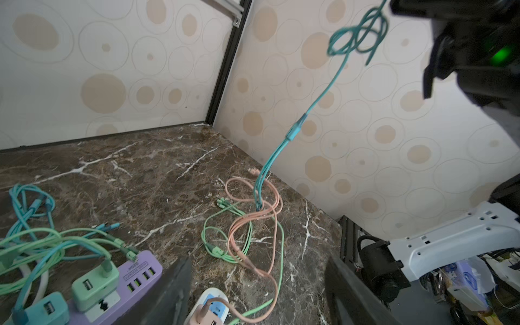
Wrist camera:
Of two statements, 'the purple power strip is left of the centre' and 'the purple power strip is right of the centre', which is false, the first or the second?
The second.

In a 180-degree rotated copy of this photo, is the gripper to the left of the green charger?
Yes.

